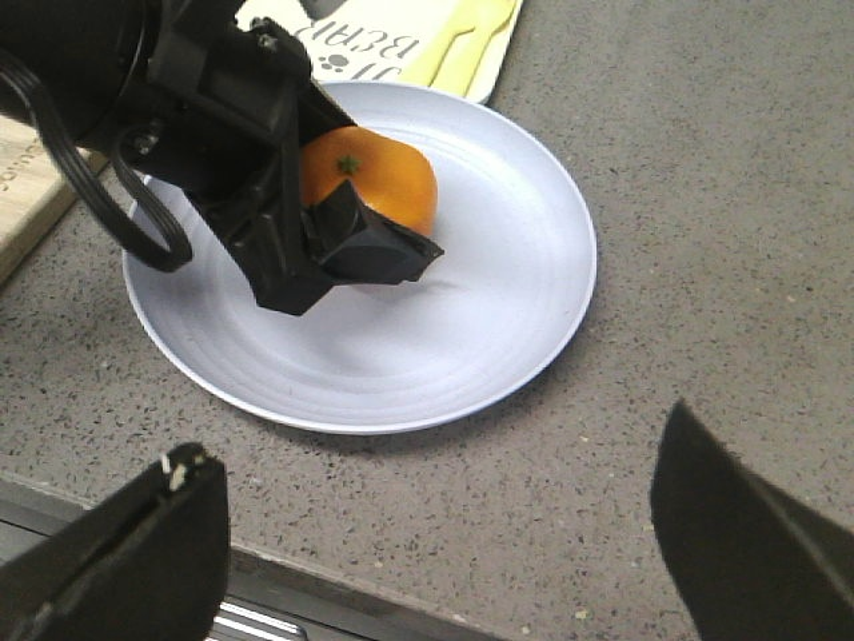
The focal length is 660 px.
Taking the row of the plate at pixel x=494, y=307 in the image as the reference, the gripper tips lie below it.
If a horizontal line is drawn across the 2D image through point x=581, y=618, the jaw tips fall above it.
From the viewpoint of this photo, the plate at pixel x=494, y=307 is 33 cm away.
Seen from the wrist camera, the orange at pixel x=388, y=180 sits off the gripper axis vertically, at 2 cm up.
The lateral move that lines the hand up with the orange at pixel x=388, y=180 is 2 cm to the left.
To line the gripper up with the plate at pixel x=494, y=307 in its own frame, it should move 3 cm to the right and 5 cm down.
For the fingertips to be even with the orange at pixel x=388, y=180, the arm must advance 20 cm.
